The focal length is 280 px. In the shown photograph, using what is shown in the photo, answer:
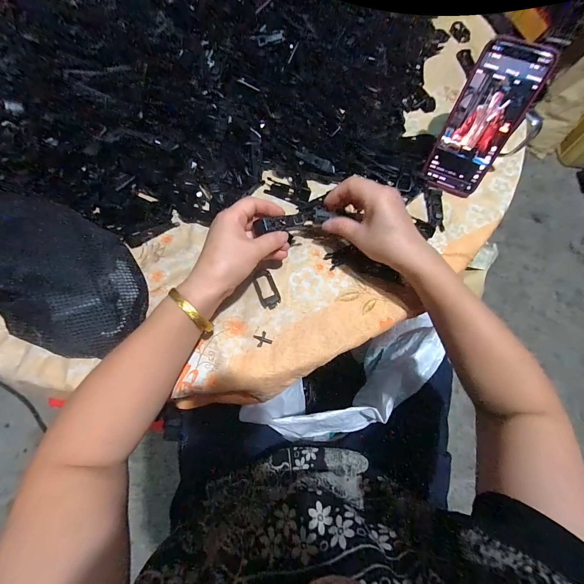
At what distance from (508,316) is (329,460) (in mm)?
1087

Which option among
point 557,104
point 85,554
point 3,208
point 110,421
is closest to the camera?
point 85,554

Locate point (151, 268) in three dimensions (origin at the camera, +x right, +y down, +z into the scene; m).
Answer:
(-0.178, -0.030, 0.355)

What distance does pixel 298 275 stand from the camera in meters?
0.354

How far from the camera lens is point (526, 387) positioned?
0.277 m

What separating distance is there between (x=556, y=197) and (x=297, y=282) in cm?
138.4

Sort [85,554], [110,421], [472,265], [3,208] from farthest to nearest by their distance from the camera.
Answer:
[472,265] → [3,208] → [110,421] → [85,554]

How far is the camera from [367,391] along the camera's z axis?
0.590 metres

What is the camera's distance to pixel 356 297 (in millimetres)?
345

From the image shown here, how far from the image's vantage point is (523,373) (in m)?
0.279

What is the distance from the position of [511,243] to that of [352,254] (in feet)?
3.648

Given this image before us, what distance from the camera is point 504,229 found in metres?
1.182

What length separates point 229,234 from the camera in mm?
271

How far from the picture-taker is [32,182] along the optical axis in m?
0.350

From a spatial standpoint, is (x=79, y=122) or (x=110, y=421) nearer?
(x=110, y=421)

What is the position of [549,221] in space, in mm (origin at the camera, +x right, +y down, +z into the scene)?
(1032, -283, 1123)

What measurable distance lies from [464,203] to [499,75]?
0.142 metres

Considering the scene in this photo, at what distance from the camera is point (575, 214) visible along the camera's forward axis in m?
1.108

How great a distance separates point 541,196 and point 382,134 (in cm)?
115.5

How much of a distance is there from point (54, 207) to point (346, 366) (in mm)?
749

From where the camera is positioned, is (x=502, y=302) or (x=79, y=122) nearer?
(x=79, y=122)

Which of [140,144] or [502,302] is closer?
[140,144]

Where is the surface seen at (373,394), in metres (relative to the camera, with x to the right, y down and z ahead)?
(0.162, 0.203, 0.552)
